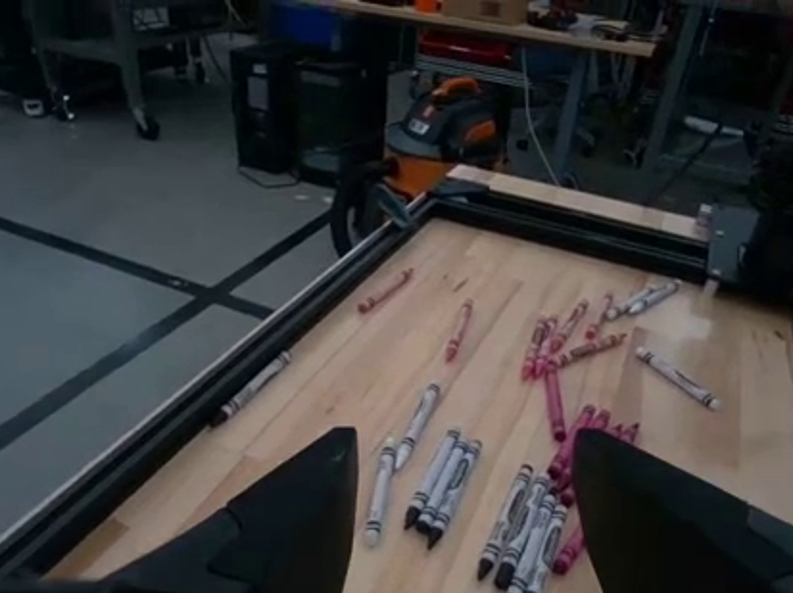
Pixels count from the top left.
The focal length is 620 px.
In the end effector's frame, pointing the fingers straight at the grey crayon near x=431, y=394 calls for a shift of 0.4cm left and 12.9cm down.
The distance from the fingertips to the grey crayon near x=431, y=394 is 34.5cm.
